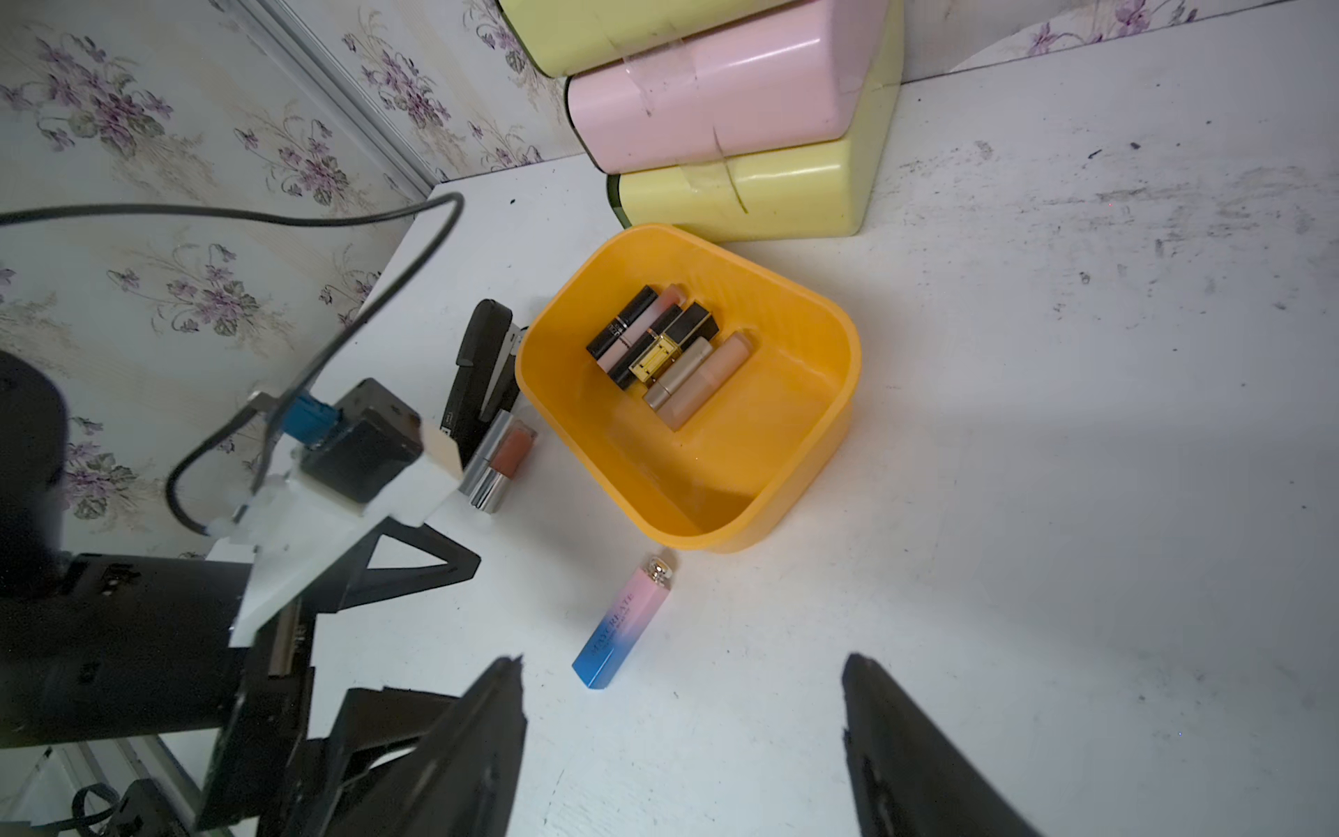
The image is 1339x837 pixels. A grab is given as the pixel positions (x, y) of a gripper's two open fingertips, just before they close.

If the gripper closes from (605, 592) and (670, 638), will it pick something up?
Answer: Yes

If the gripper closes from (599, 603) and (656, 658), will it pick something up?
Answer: Yes

